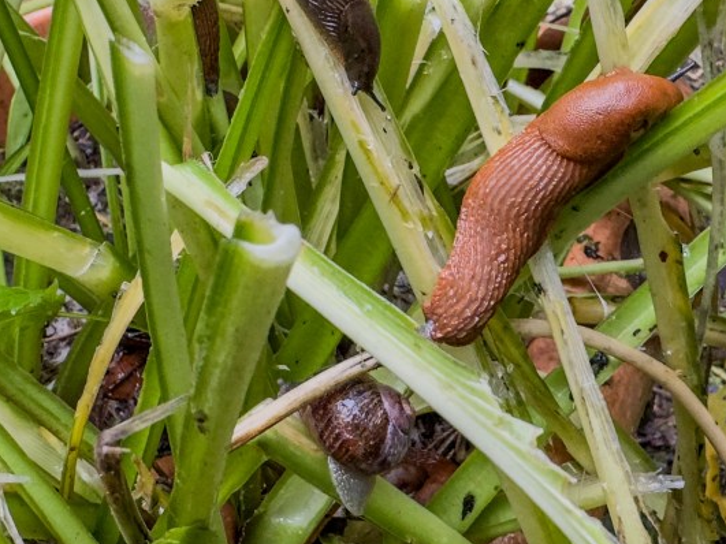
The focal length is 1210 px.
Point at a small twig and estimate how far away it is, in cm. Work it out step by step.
Position in the image: (298, 398)
Endpoints: (233, 435), (371, 356)
Apparent size = √((371 - 233)² + (435 - 356)²) = 159 px
Physical size ≈ 4.3 cm
Depth = focal length · physical size / apparent size = 1210 · 4.3 / 159 = 32.7 cm
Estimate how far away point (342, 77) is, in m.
0.34
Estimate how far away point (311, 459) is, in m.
0.35
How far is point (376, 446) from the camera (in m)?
0.34
